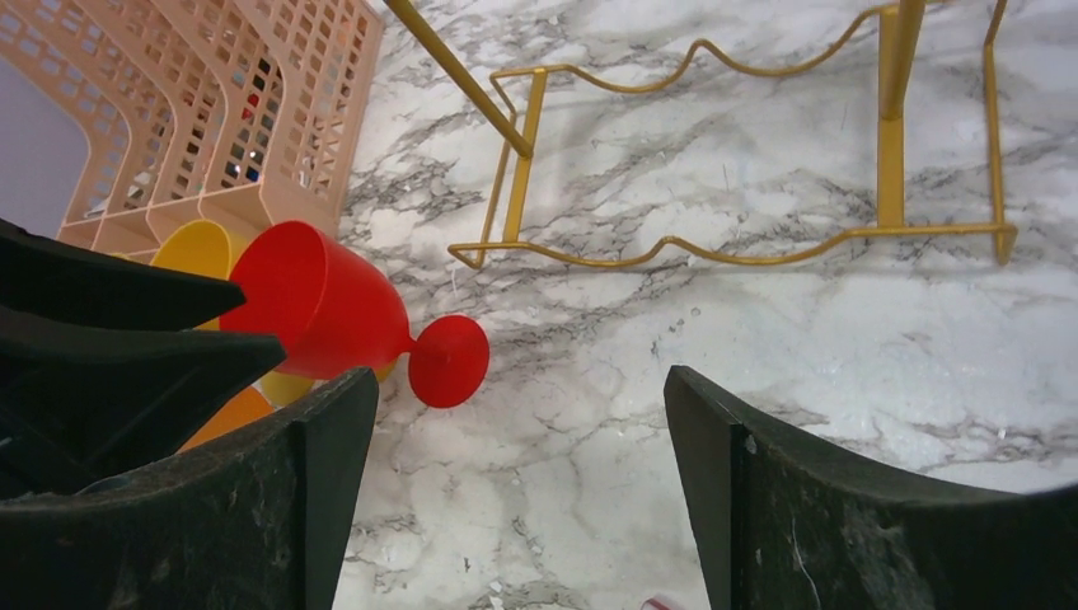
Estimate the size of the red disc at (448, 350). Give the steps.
Real size ≈ 7.2 cm
Opposite edges: (448, 317), (448, 407)
Size in pixels = 407 − 317 = 90 px
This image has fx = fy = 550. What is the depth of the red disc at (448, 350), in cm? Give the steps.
Distance from the camera = focal length × real size / size in pixels = 550 × 7.2 / 90 = 44.0 cm
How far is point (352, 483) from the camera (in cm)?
13.1
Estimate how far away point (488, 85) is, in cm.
51.6
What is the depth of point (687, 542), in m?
0.323
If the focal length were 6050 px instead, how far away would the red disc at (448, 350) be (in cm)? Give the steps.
Distance from the camera = focal length × real size / size in pixels = 6050 × 7.2 / 90 = 484.0 cm
